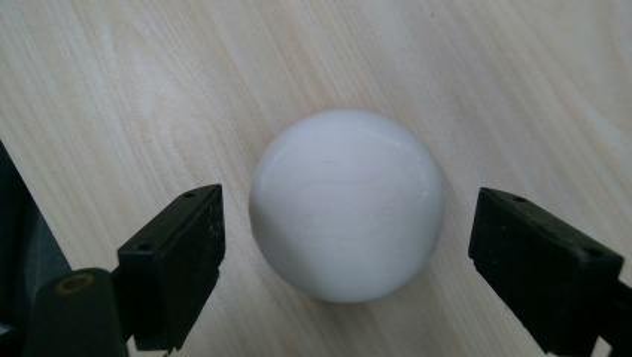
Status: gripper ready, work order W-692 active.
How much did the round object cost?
I can't tell its price from the photo.
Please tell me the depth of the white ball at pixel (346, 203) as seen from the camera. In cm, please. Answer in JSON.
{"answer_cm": 10.4}
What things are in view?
A smooth white round object, two black gripper jaws, a light wood-grain surface
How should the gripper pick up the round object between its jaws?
Center the jaws on either side of it and close them gently, since its smooth, rounded surface could slip.
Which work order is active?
The active work order is W-692.
